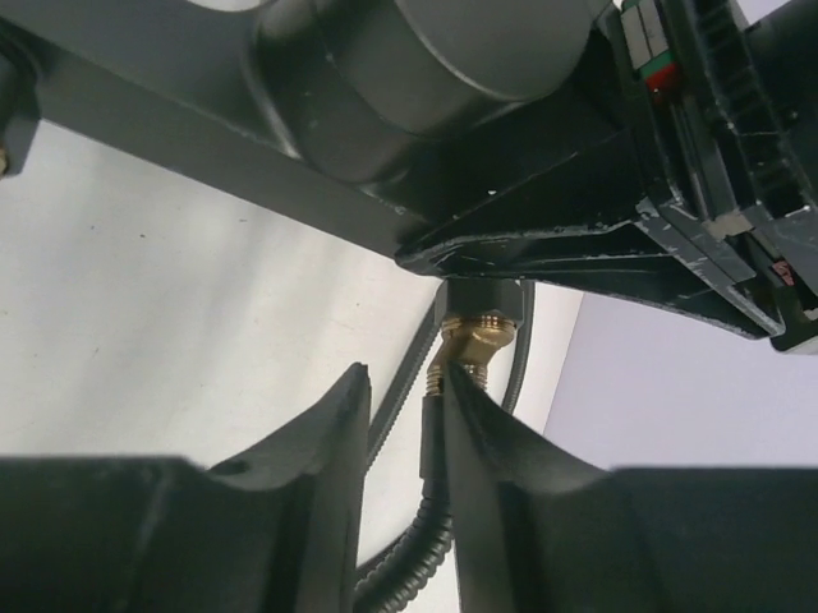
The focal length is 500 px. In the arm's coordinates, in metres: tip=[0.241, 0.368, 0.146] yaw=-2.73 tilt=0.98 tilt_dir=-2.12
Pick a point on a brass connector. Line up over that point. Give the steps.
Brass connector: at (473, 341)
Going straight down, the gripper lands at: (187, 285)
Error right in the image ≈ 0.022 m
Error up in the image ≈ 0.005 m, after correcting for the viewing angle (in raw pixels, the point is below the landing spot)
Image right, in the arm's axes = (cos(yaw), sin(yaw)) = (cos(-2.73), sin(-2.73)) = (-0.916, -0.400)
Image up, in the arm's axes = (-sin(yaw), cos(yaw)) = (0.400, -0.916)
Move = error right × image right + error up × image up = 0.022 × (-0.916, -0.400) + 0.005 × (0.400, -0.916) = (-0.018, -0.013) m
New position = tip + move = (0.241, 0.368) + (-0.018, -0.013) = (0.223, 0.355) m
Distance to move = √((-0.018)² + (-0.013)²) = 0.022 m
Lined up before moving (within 0.02 m)? 0.022 ≥ 0.02, so no
